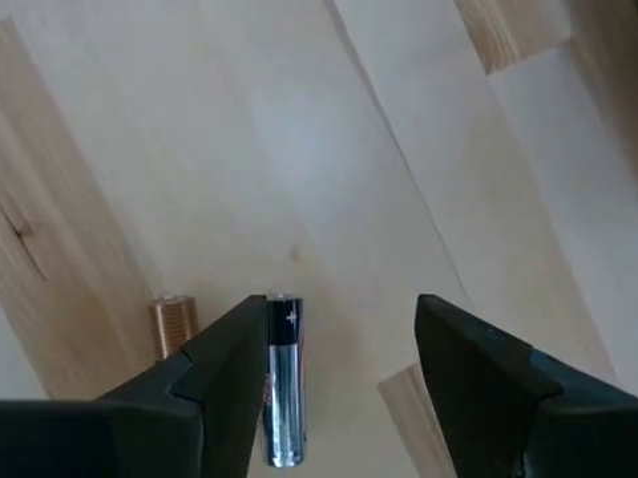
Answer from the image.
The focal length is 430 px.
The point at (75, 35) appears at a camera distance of 0.123 metres.
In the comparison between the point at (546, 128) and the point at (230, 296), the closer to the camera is the point at (230, 296).
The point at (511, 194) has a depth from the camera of 0.159 metres.
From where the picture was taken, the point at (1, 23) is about 0.119 metres away.
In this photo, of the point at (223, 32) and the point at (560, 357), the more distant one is the point at (560, 357).
